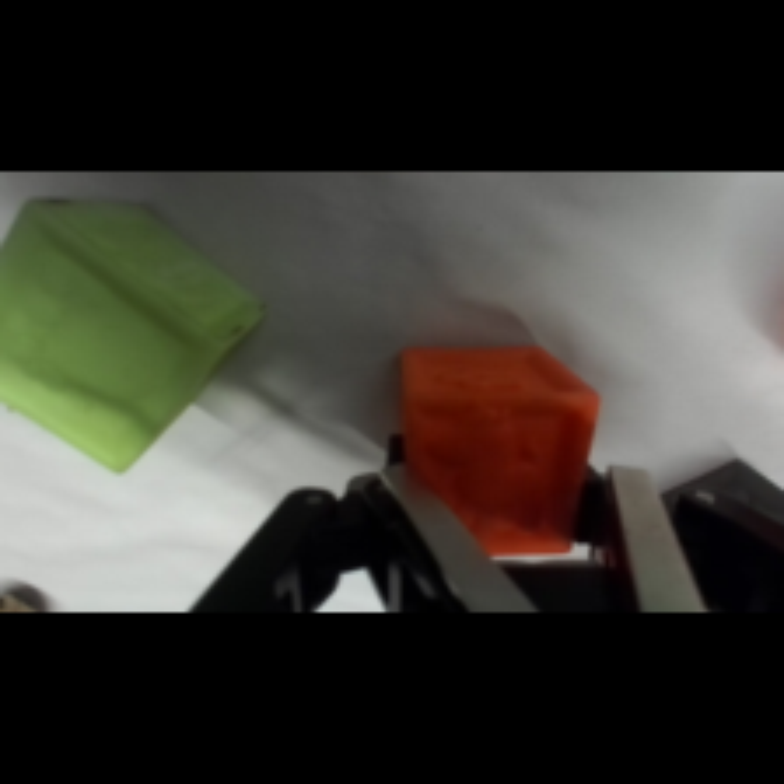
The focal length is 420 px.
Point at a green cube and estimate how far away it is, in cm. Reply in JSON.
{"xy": [113, 323], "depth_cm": 10.9}
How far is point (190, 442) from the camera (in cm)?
17.9
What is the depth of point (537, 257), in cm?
15.1
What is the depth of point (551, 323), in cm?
16.1
